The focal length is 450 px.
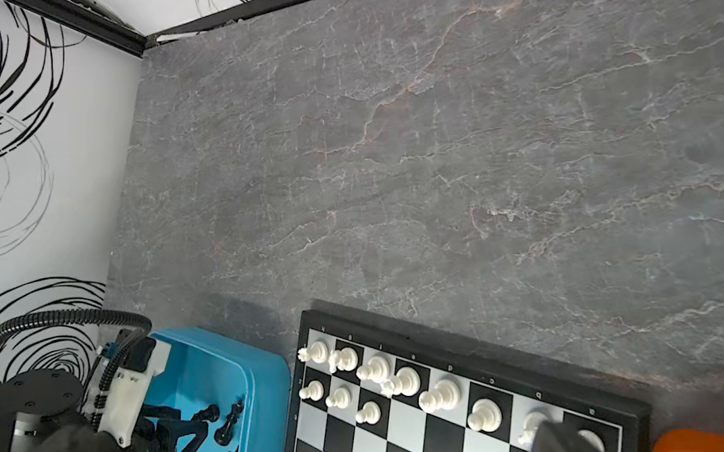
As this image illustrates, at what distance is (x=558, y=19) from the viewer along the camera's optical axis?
367 millimetres

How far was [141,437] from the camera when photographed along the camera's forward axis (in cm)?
41.2

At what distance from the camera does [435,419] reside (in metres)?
0.375

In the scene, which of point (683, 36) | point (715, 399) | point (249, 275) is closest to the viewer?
point (715, 399)

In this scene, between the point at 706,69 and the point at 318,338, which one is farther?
the point at 318,338

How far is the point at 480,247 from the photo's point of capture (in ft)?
1.264

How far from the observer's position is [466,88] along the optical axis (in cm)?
40.3

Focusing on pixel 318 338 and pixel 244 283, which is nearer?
pixel 318 338

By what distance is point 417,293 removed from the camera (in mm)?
411

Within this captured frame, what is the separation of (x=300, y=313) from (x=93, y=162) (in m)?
0.501

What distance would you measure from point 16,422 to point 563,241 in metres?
0.415

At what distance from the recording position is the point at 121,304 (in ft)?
2.197

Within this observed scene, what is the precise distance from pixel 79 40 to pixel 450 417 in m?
0.754

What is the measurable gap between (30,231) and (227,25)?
43.0cm

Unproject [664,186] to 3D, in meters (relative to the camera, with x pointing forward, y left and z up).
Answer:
(0.324, -0.198, 0.026)

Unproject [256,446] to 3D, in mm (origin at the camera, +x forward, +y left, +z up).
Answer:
(440, 102, -195)

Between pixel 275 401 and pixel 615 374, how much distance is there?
291mm

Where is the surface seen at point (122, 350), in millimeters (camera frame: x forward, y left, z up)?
(426, 233, -112)

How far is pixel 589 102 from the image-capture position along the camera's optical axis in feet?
1.151

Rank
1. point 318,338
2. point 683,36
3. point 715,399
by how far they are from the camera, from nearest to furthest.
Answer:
1. point 715,399
2. point 683,36
3. point 318,338

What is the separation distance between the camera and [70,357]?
728mm

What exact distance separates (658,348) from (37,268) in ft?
2.580

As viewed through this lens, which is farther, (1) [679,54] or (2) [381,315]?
(2) [381,315]
